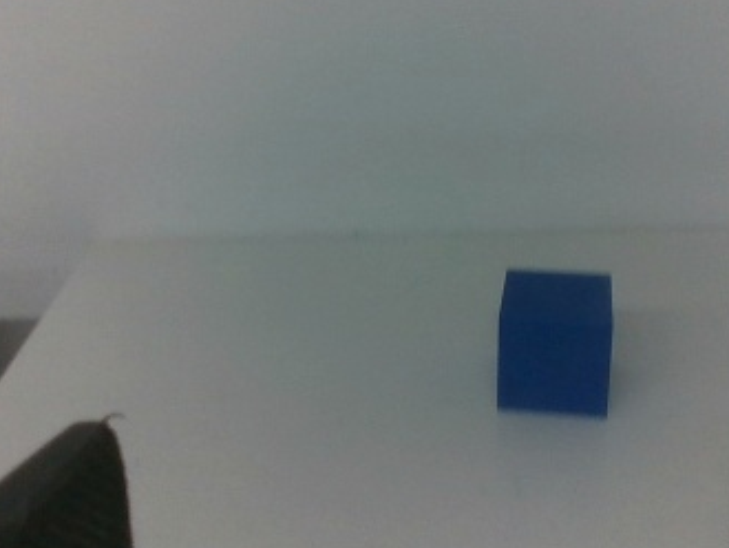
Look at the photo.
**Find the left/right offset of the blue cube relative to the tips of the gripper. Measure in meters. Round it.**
Right 0.07 m

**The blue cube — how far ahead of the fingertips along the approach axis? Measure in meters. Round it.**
0.30 m

